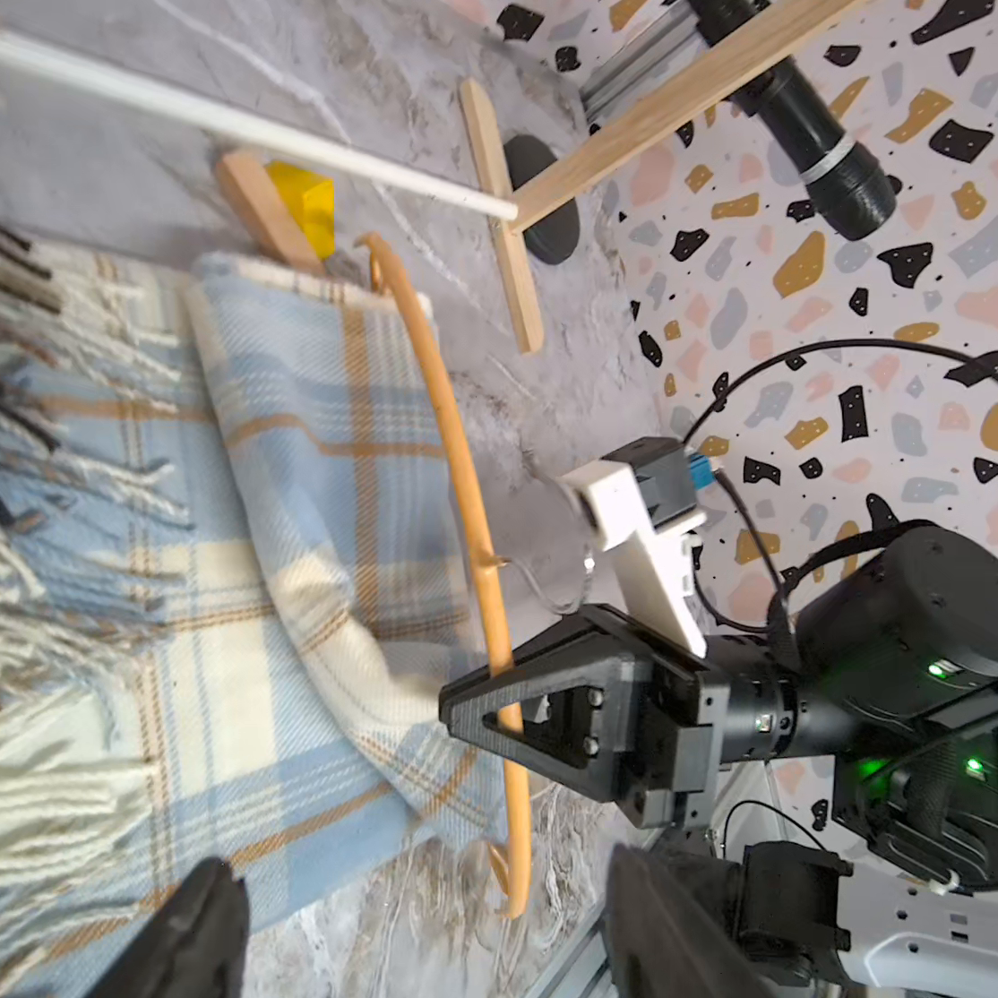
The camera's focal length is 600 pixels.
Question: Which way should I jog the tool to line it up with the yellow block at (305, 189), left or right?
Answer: Left.

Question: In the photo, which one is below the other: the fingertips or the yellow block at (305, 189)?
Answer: The fingertips.

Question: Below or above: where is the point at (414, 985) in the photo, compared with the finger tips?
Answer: Below.

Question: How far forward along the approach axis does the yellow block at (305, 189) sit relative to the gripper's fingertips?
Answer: Approximately 34.3cm.

